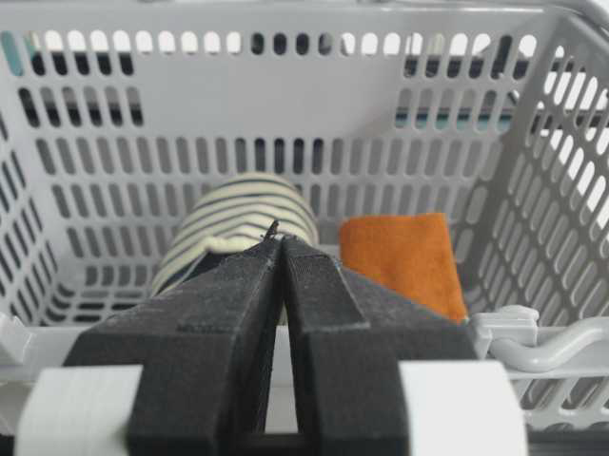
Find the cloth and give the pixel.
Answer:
(404,261)

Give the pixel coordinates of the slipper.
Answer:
(253, 204)

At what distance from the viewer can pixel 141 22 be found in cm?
34.1
